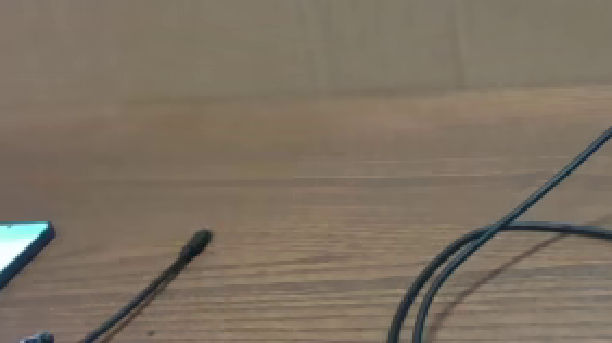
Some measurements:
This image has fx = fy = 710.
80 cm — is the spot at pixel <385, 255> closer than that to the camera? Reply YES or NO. YES.
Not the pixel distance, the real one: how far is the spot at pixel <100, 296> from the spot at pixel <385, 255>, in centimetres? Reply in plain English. The actual distance between the spot at pixel <100, 296> and the spot at pixel <385, 255> is close to 18.2 cm.
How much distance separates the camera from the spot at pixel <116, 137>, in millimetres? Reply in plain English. The spot at pixel <116, 137> appears at a camera distance of 714 mm.
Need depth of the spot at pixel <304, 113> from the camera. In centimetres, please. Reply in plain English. Seen from the camera, the spot at pixel <304, 113> lies at a depth of 66.5 cm.
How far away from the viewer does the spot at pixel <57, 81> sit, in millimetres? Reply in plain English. From the lens, the spot at pixel <57, 81> is about 841 mm away.
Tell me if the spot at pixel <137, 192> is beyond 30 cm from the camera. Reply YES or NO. YES.
